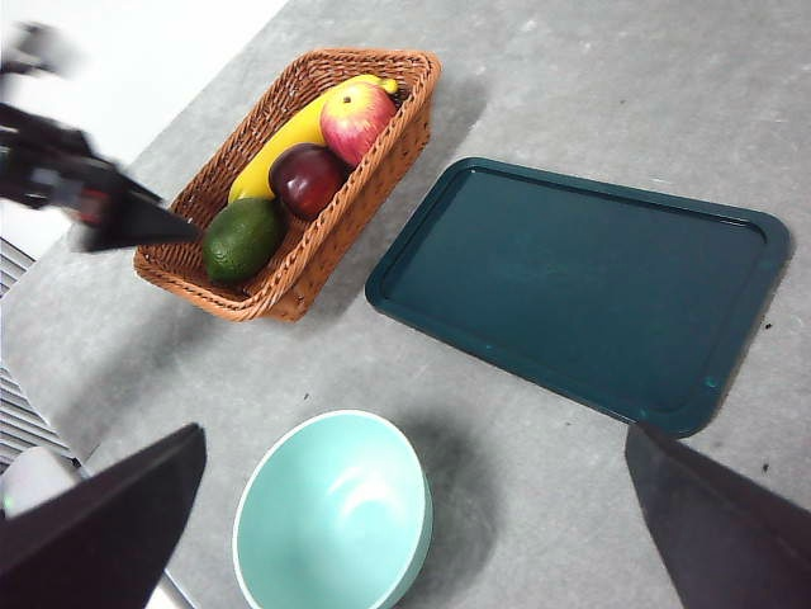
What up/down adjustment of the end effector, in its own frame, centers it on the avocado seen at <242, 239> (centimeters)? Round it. 6 cm down
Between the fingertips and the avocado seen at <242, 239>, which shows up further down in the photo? the fingertips
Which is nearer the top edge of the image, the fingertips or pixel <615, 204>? pixel <615, 204>
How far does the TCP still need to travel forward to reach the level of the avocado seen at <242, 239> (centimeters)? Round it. 38 cm
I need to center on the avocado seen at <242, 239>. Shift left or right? left
